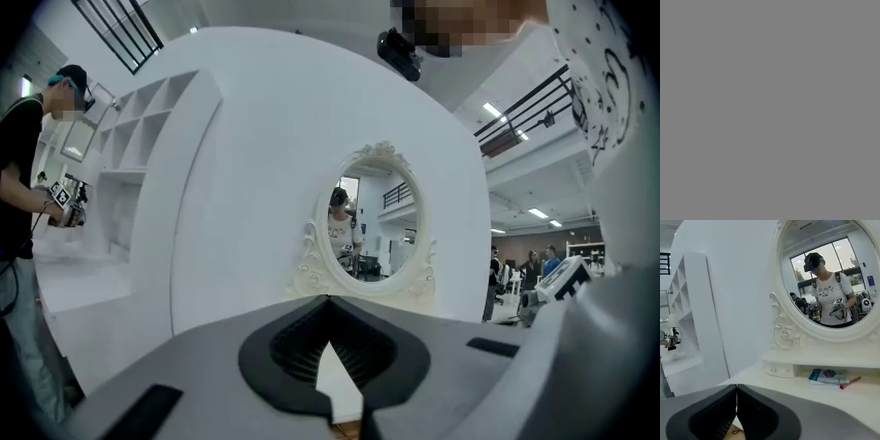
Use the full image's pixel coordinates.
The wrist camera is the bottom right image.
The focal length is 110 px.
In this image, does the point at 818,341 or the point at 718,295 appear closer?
the point at 818,341

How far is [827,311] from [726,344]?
892mm

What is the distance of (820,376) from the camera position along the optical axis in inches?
18.42

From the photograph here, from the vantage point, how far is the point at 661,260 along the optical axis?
187.9 centimetres

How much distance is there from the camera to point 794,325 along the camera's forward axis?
1.859 feet

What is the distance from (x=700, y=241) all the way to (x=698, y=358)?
145.7 centimetres

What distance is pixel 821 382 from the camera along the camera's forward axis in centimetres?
43.1

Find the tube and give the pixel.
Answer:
[826, 376]

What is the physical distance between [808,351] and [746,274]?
62.0 centimetres

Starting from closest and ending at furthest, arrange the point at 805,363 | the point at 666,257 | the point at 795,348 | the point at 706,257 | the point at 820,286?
1. the point at 805,363
2. the point at 820,286
3. the point at 795,348
4. the point at 706,257
5. the point at 666,257

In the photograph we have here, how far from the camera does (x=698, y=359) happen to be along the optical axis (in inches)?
37.54

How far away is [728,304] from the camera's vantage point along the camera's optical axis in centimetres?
89.0

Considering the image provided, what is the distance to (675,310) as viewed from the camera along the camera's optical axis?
4.307 feet

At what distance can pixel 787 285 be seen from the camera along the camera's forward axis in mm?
569

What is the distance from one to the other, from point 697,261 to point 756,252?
2.386ft

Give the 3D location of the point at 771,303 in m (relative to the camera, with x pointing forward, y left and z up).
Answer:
(0.660, -0.010, 0.158)

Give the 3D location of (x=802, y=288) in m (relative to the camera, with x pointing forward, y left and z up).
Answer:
(0.550, -0.168, 0.202)

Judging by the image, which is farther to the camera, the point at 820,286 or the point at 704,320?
the point at 704,320
